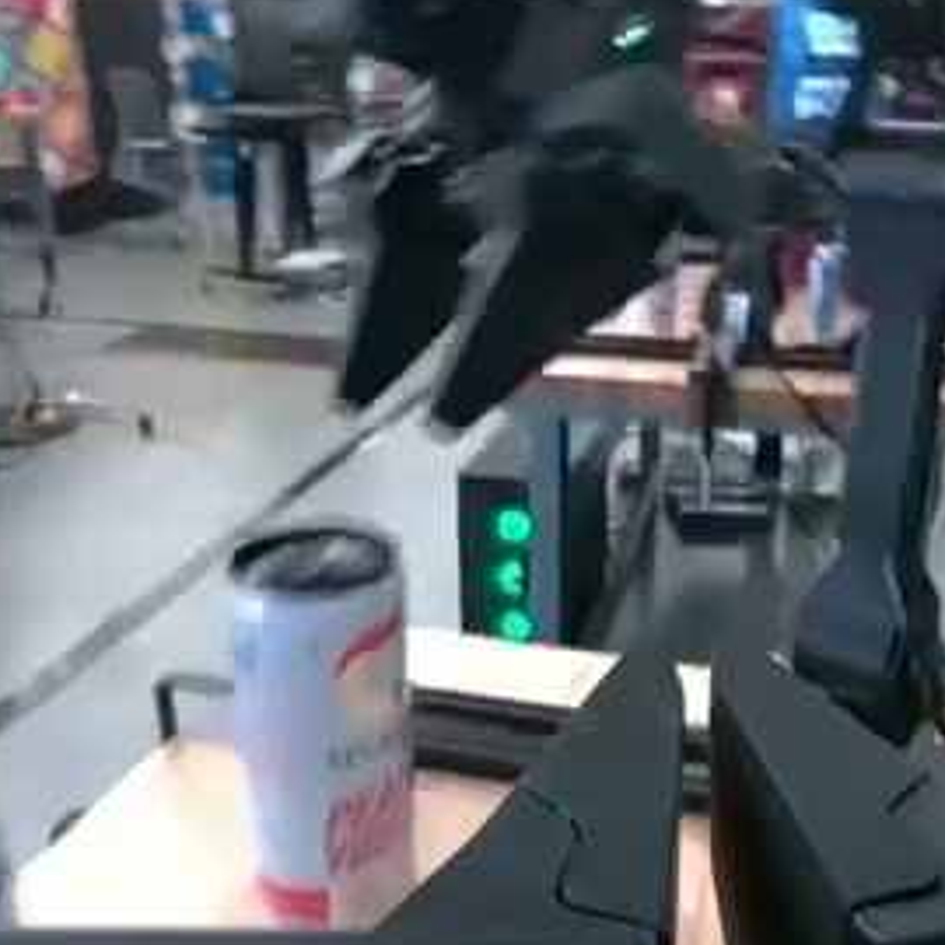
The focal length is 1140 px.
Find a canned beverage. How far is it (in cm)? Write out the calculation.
Pixel: (316, 719)
Opposite edges: (232, 729), (407, 721)
Size in pixels = √((407 − 232)² + (729 − 721)²) = 175 px
Physical size ≈ 5.6 cm
Distance from the camera = focal length × physical size ÷ size in pixels = 1140 × 5.6 ÷ 175 = 36.5 cm
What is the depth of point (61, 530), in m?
3.223
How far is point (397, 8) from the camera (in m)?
0.315
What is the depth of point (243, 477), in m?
3.626
